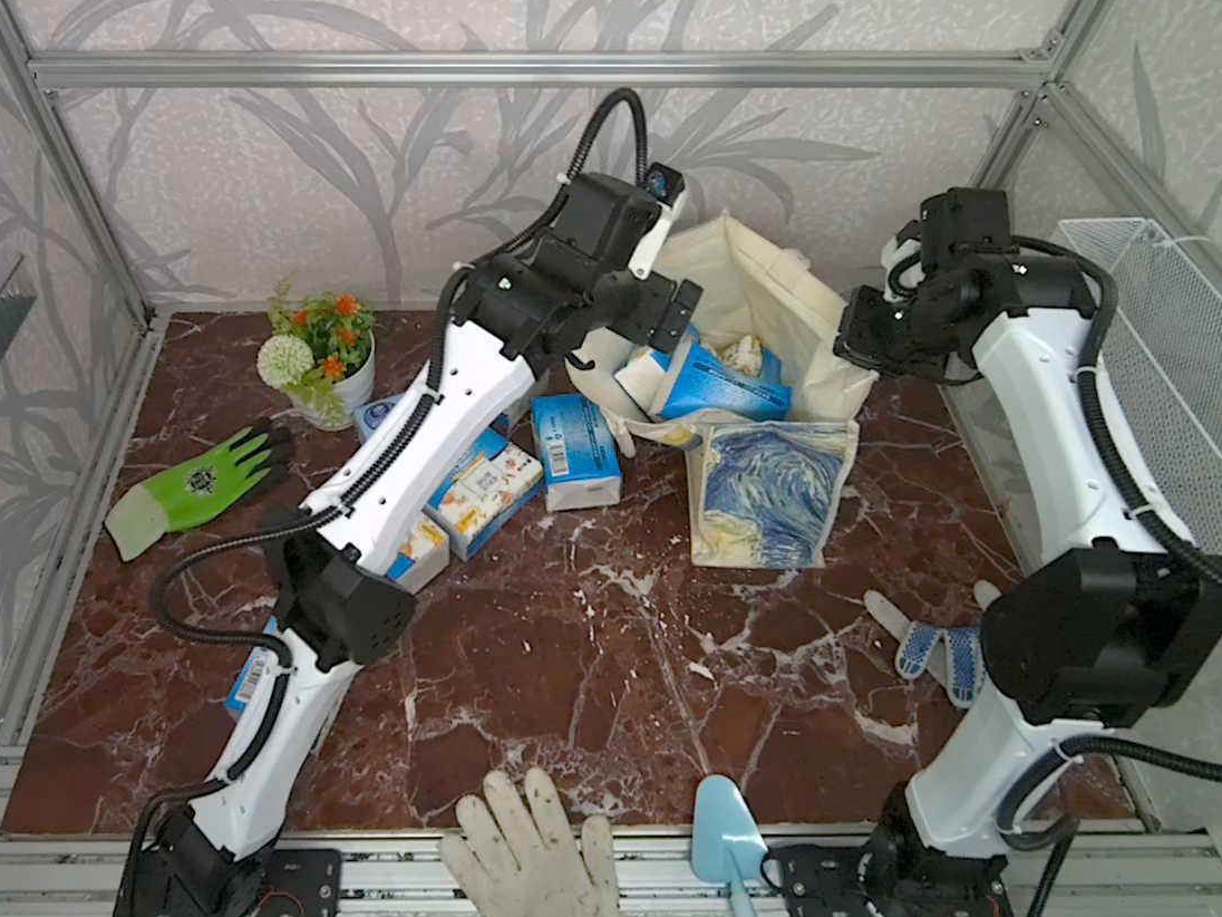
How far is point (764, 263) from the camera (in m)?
0.91
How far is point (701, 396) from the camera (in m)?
0.89
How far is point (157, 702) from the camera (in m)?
0.86
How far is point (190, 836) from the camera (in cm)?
64.7
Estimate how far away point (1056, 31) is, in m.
0.93
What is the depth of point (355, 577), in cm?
52.4
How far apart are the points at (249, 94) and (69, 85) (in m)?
0.21
